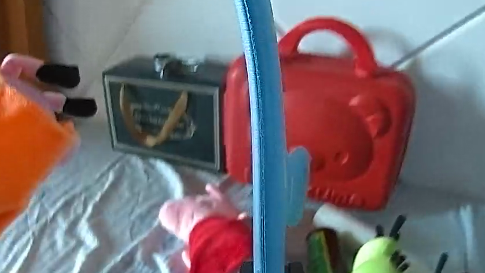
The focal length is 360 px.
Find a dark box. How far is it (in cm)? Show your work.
Location: (162, 120)
Edge pixels: (161, 159), (164, 54)
Size in pixels = sqrt((164 - 161)^2 + (159 - 54)^2) = 105 px
Physical size ≈ 23.1 cm
Distance = focal length * physical size / size in pixels = 360 * 23.1 / 105 = 79.2 cm
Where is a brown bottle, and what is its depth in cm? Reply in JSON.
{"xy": [324, 259], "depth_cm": 51.7}
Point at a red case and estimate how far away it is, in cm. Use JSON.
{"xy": [336, 126], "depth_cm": 55.8}
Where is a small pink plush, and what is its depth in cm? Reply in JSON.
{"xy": [209, 236], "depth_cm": 45.7}
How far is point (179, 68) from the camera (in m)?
0.699
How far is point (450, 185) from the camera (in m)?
0.705
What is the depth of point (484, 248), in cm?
55.7
